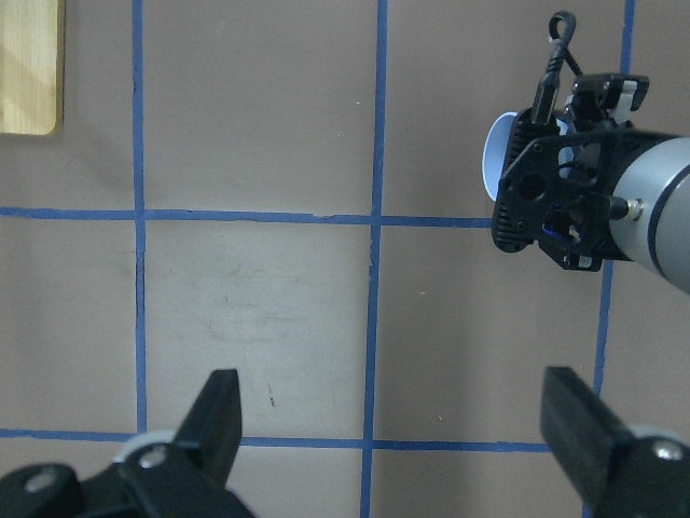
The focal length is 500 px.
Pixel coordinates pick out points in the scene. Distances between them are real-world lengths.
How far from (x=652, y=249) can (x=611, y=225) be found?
3.5 cm

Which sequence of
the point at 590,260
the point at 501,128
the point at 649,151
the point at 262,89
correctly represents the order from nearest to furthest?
the point at 649,151
the point at 590,260
the point at 501,128
the point at 262,89

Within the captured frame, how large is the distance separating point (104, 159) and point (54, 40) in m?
0.123

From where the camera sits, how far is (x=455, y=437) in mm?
521

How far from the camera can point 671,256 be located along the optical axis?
23.5 centimetres

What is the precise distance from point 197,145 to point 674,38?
1.620 ft

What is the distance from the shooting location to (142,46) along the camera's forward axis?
500 millimetres

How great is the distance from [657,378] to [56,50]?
27.32 inches

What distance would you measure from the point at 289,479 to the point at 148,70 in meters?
0.442

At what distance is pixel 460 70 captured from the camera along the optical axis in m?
0.502

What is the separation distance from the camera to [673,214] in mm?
240

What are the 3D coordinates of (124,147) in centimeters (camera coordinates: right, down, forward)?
(-22.6, -11.5, 50.5)

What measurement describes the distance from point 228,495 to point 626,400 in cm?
54.4

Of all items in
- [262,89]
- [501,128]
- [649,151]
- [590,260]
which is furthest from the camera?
[262,89]

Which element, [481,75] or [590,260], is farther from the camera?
[481,75]

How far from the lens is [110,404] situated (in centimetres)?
51.8

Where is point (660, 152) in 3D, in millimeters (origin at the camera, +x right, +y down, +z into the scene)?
(168, -58, 267)

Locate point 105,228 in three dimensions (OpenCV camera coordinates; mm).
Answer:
(-247, -33, 510)

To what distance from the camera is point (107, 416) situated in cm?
51.9

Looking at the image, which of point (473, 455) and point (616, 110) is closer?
point (616, 110)

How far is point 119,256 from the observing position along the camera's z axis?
511 mm

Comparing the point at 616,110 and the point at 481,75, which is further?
the point at 481,75

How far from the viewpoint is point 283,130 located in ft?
1.656
